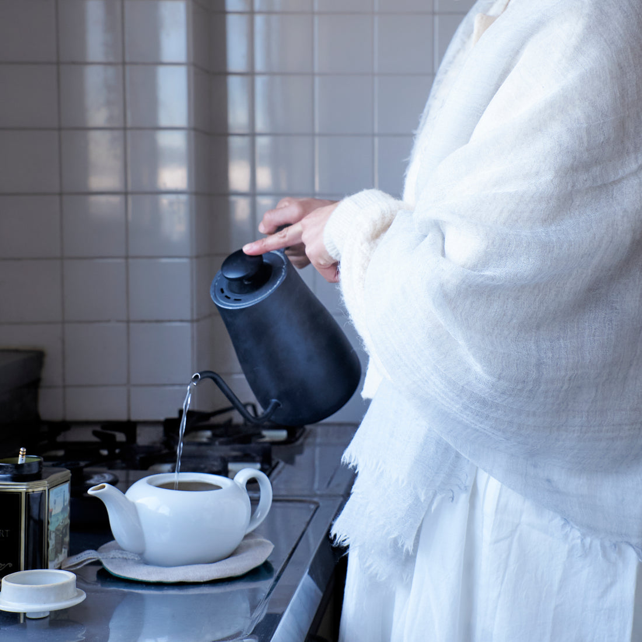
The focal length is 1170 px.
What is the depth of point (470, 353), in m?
0.961
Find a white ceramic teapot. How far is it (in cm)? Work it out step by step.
Pixel: (185, 515)
Edges: (109, 522), (271, 505)
Span in the image = √((271 − 109)² + (522 − 505)²) = 163 px
Physical span ≈ 16.6 cm
Depth = focal length × physical span / span in the image = 1170 × 16.6 / 163 = 119.2 cm
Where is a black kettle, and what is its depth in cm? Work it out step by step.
Pixel: (282, 341)
Edges: (235, 252), (325, 418)
Span in the image = √((325 − 235)² + (418 − 252)²) = 189 px
Physical span ≈ 21.8 cm
Depth = focal length × physical span / span in the image = 1170 × 21.8 / 189 = 135.0 cm
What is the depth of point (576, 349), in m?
0.972
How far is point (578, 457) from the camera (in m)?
1.024
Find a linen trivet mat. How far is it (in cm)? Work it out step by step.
Pixel: (175, 573)
Edges: (63, 565), (268, 556)
Span in the image = √((268 − 63)² + (565 − 556)²) = 205 px
Physical span ≈ 21.3 cm
Depth = focal length × physical span / span in the image = 1170 × 21.3 / 205 = 121.6 cm
